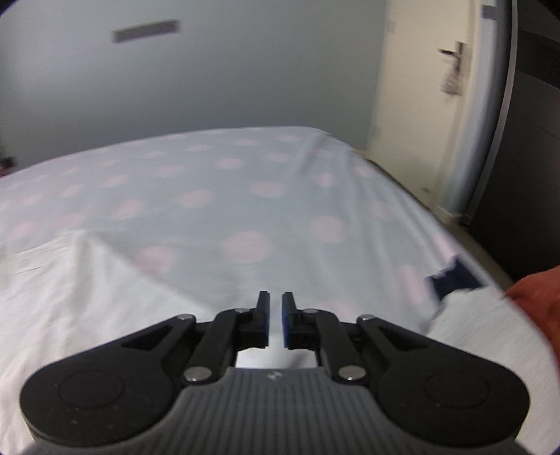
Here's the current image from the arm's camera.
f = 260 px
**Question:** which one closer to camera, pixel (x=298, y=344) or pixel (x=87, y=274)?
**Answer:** Pixel (x=298, y=344).

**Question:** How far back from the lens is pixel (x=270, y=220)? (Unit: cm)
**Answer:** 47.3 cm.

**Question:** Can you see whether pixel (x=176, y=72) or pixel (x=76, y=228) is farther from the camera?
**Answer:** Pixel (x=176, y=72).

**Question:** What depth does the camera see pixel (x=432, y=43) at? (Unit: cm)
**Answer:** 101.7 cm.

